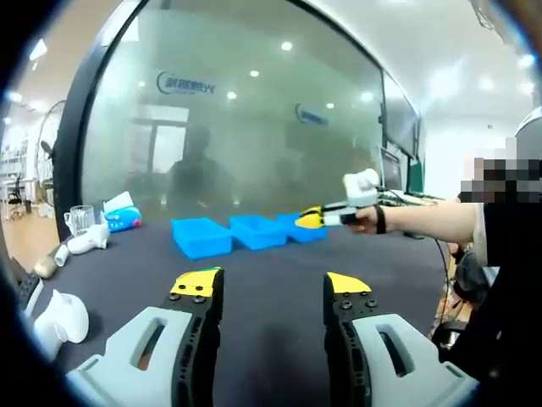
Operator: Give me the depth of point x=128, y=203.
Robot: Point x=128, y=203 sits about 429 millimetres away.
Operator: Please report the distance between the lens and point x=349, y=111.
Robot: The camera is 1020 millimetres from point x=349, y=111.
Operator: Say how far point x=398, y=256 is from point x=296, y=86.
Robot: Straight line: 870 millimetres.
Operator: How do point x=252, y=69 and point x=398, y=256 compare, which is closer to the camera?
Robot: Point x=398, y=256 is in front.
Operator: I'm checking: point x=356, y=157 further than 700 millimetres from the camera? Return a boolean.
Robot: True
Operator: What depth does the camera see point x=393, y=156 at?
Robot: Close to 871 millimetres.
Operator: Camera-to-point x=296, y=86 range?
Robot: Around 789 millimetres.
